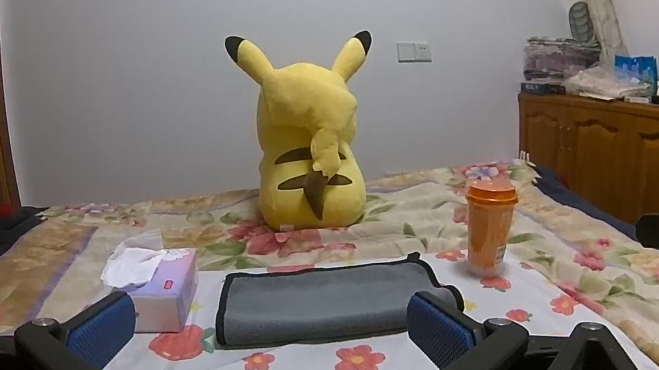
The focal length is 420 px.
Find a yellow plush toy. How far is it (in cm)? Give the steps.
Pixel: (312, 182)
Opposite edges: (299, 63), (306, 227)
Size in pixels = sqrt((306 - 299)^2 + (227 - 63)^2) = 164 px
Physical size ≈ 34.5 cm
Distance = focal length * physical size / size in pixels = 420 * 34.5 / 164 = 88.4 cm
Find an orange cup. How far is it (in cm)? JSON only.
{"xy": [492, 200], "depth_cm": 53.9}
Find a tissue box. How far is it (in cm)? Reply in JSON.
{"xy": [163, 300], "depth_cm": 48.3}
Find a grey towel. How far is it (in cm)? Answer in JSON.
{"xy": [343, 302], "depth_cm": 51.4}
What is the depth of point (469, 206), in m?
0.571
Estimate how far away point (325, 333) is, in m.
0.460
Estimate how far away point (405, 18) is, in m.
1.754
